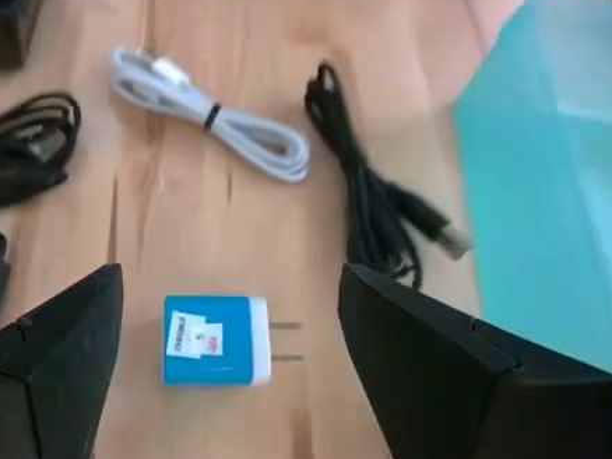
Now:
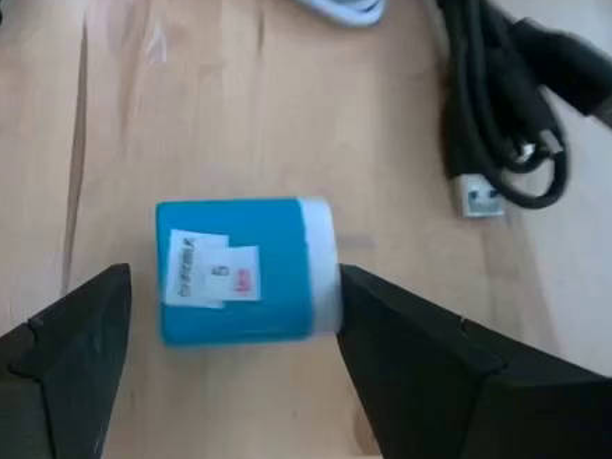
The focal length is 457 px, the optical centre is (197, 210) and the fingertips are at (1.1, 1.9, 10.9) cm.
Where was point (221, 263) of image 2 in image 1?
[200, 332]
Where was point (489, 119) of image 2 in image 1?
[373, 244]
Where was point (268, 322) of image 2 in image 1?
[227, 369]
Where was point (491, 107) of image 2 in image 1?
[374, 236]
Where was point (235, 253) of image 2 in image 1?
[209, 327]
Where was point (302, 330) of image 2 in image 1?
[248, 377]
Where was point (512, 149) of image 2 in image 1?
[388, 263]
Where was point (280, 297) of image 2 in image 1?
[234, 354]
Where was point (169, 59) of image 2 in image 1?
[170, 200]
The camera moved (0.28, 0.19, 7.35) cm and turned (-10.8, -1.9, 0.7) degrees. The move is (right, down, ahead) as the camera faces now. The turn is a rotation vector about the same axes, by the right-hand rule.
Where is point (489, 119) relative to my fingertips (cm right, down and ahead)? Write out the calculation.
Match in image 1: (373, 244)
Lens distortion: small
With the camera's turn undone = (373, 244) rotated by (10.8, 1.9, -0.7) degrees = (391, 155)
Disparity in x = 391 − 489 = -98 px
Pixels from centre = 391 − 197 = 194 px
Depth = (focal length × move right − pixels from centre × move ahead) / disparity = (457 × 0.28 − 194 × 7.35) / (-98) = (127.96 − 1425.9) / (-98) = -1297.94 / (-98) = 13.2 cm
Right of the camera = (x − centre x) × depth / focal length = (489 − 197) × 13.2 / 457 = 8.4 cm
Down from the camera = (y − centre y) × depth / focal length = (119 − 210) × 13.2 / 457 = -2.6 cm
Offset = (right, down, depth) − fingertips = (8.4, -2.6, 13.2) − (1.1, 1.9, 10.9) = (7.3, -4.5, 2.3) cm
Between the fingers? no
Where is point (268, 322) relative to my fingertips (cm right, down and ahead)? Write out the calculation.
Match in image 1: (227, 369)
Lens distortion: small
With the camera's turn undone = (227, 369) rotated by (10.8, 1.9, -0.7) degrees = (242, 277)
Disparity in y = 277 − 322 = -45 px
Pixels from centre = 277 − 210 = 67 px
Depth = (focal length × move down − pixels from centre × move ahead) / disparity = (457 × 0.19 − 67 × 7.35) / (-45) = (86.83 − 492.45) / (-45) = -405.62 / (-45) = 9.0 cm
Right of the camera = (x − centre x) × depth / focal length = (268 − 197) × 9.0 / 457 = 1.4 cm
Down from the camera = (y − centre y) × depth / focal length = (322 − 210) × 9.0 / 457 = 2.2 cm
Offset = (right, down, depth) − fingertips = (1.4, 2.2, 9.0) − (1.1, 1.9, 10.9) = (0.3, 0.3, -1.9) cm
Between the fingers? yes
